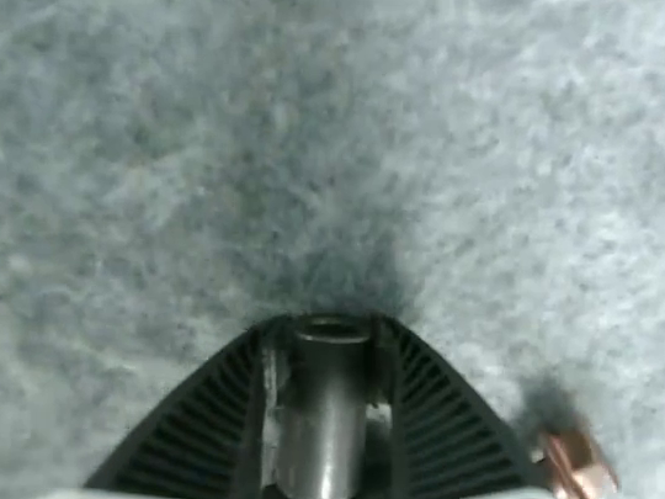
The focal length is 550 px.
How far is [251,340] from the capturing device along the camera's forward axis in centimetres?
11.4

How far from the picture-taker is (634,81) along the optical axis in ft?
0.342

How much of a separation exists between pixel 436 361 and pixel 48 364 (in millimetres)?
87

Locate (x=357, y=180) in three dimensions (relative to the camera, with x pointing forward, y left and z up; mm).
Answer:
(114, -5, 14)

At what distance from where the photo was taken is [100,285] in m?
0.124

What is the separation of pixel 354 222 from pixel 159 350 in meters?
0.052

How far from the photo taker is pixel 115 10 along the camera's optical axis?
10.9 centimetres

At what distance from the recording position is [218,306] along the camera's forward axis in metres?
0.123

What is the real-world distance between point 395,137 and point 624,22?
1.89 inches

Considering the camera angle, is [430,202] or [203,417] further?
[430,202]

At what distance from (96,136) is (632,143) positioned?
0.108 meters

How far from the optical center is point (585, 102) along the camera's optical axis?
10.6 cm

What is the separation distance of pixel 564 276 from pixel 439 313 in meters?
0.027

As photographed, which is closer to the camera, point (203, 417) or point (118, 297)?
point (203, 417)

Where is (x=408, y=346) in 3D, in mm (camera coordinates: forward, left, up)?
(109, -15, -19)

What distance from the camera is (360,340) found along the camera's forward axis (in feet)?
0.354

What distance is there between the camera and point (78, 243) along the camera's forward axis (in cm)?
12.2

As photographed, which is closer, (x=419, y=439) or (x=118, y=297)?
(x=419, y=439)

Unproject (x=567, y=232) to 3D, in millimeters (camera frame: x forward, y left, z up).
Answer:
(113, -48, 4)

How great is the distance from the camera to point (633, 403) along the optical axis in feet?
0.396
